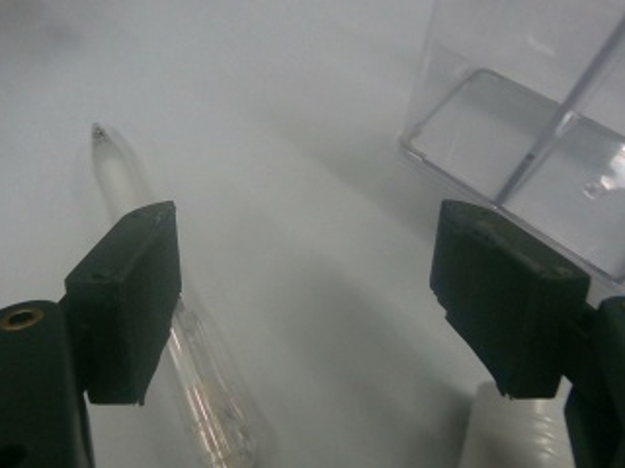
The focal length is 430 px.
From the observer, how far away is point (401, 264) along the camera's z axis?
142 millimetres

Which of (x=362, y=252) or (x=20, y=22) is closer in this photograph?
(x=362, y=252)

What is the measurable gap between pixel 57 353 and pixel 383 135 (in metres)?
0.139

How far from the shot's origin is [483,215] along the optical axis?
95 mm

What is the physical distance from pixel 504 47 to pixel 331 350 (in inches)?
6.03

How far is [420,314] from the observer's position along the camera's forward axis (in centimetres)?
13.4

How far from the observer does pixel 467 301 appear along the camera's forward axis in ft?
0.299

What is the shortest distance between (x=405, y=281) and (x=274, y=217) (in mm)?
49

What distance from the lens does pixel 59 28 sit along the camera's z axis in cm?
20.2

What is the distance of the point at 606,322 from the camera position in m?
0.069

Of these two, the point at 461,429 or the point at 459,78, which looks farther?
the point at 459,78

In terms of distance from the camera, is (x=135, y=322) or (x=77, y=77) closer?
(x=135, y=322)

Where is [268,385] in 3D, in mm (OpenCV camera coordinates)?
(-13, 44, 124)

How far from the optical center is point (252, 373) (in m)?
0.125

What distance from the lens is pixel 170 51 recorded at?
0.630 ft

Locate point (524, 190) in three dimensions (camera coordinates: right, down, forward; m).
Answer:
(0.074, -0.015, 0.155)

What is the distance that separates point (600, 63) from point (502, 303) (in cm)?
15.8
